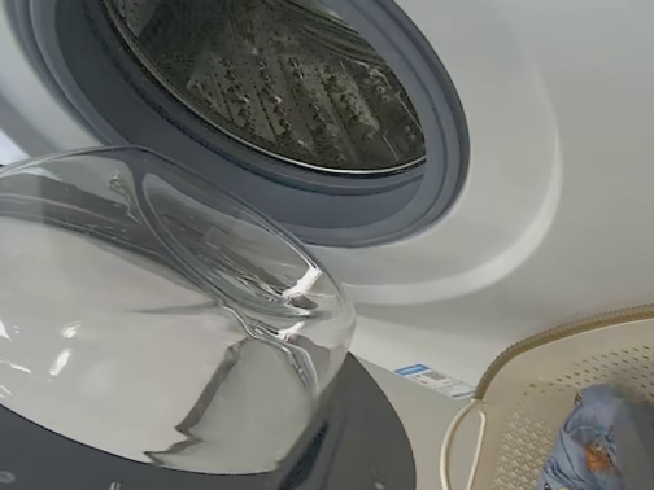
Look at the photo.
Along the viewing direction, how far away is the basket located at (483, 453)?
60.9 cm, roughly.
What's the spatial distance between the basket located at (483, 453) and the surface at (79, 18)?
roughly 49.5 cm
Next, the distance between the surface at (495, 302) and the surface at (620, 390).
Close to 14.6 cm.
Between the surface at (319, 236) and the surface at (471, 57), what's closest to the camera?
The surface at (471, 57).
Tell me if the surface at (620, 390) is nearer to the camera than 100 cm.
Yes.
